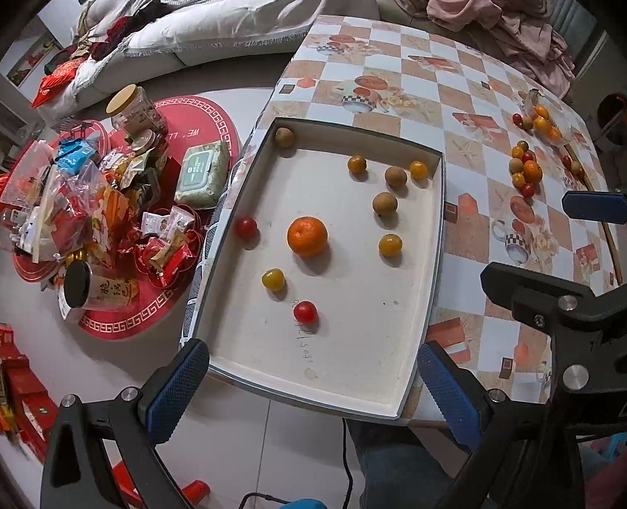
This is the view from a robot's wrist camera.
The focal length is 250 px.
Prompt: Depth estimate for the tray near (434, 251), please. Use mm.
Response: Approximately 230 mm.

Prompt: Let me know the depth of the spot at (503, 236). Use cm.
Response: Approximately 25.6 cm.

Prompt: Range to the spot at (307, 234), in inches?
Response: Approximately 9.1 in.

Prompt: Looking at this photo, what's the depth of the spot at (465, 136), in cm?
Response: Approximately 29.5 cm.

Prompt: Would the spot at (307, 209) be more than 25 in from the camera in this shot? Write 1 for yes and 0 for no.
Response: 0

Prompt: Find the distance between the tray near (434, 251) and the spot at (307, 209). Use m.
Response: Approximately 0.141 m.

